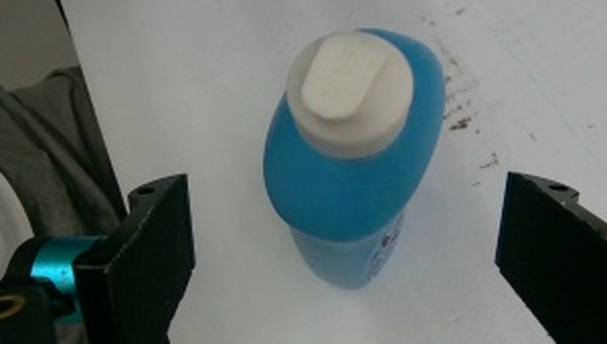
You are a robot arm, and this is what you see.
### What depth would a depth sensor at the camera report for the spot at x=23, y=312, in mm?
59 millimeters.

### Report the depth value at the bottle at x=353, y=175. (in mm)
121 millimeters.

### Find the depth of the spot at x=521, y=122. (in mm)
304 millimeters.

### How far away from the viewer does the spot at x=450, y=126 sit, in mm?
308 millimeters.

